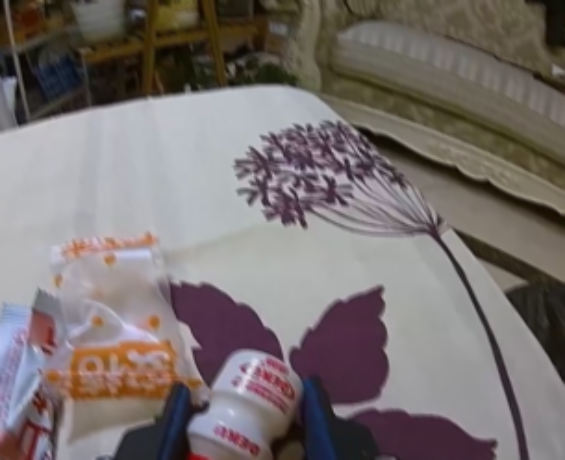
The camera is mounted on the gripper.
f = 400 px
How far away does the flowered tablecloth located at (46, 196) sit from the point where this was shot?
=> Approximately 20.2cm.
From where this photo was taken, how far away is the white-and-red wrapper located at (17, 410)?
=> Estimated at 9.7cm.
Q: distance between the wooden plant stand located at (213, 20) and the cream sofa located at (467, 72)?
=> That's roughly 85.8cm.
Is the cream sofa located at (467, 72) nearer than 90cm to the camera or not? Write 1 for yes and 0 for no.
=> 0
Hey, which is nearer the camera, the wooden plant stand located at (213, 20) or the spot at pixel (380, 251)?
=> The spot at pixel (380, 251) is nearer the lens.
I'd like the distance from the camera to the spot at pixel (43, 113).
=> Somewhere near 110.4cm.
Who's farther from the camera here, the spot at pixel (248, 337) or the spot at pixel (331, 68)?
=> The spot at pixel (331, 68) is farther.
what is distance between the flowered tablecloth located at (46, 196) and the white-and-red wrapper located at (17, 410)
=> It comes to 14.2cm.
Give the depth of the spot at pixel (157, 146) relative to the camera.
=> Around 24.7cm.
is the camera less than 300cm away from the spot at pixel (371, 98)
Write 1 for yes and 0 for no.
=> 1
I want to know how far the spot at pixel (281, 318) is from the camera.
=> I'd estimate 15.3cm.
